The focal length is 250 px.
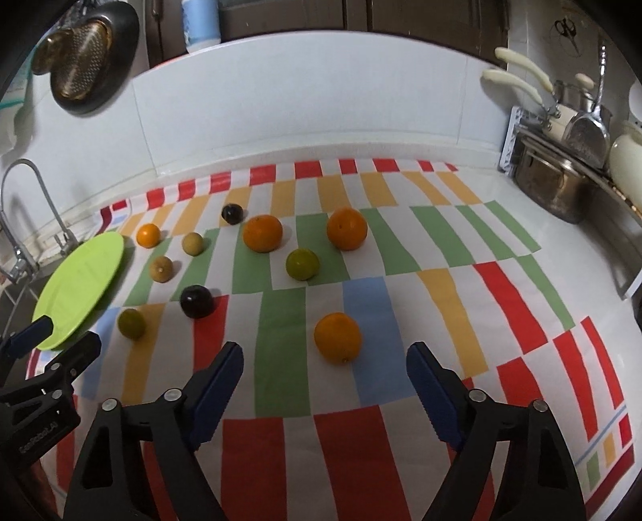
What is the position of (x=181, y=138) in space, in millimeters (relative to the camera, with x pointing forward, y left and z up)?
(322, 245, 234)

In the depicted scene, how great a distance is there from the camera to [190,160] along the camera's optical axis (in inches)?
13.97

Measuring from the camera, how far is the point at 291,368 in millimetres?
164

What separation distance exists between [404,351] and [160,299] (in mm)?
231

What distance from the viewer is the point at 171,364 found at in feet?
0.535

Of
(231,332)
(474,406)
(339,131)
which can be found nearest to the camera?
(474,406)

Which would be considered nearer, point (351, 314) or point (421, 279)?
point (351, 314)

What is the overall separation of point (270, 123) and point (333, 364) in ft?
1.215

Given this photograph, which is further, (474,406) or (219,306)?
(219,306)

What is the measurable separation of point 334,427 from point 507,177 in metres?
0.578

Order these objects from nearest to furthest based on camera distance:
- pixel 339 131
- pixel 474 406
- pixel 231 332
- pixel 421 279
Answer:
1. pixel 474 406
2. pixel 231 332
3. pixel 421 279
4. pixel 339 131

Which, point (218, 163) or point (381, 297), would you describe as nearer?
point (381, 297)

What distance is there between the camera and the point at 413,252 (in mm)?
243

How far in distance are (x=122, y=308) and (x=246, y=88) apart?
0.354 meters

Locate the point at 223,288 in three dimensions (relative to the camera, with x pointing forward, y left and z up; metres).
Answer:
(0.219, 0.095, -0.012)

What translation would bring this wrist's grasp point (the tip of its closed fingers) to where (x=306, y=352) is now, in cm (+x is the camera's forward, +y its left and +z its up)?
(4.4, 1.4, -1.9)

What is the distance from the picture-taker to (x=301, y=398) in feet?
0.489

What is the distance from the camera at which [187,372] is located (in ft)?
0.524

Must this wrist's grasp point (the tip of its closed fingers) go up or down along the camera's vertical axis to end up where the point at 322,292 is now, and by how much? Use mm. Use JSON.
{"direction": "up", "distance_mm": 22}

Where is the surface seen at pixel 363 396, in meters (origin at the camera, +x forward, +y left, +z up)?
(0.148, -0.026, -0.079)

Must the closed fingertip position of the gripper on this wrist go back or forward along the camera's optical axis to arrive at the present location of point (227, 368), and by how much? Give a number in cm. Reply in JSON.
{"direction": "back", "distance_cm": 4.0}

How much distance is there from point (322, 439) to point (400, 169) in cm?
40.4

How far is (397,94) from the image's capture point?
1.069 feet

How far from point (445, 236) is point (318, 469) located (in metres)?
0.262

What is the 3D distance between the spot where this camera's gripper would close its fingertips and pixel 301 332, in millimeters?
59

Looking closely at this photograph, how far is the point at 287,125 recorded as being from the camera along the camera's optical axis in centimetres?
35.0

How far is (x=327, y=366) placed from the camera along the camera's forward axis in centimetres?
16.5
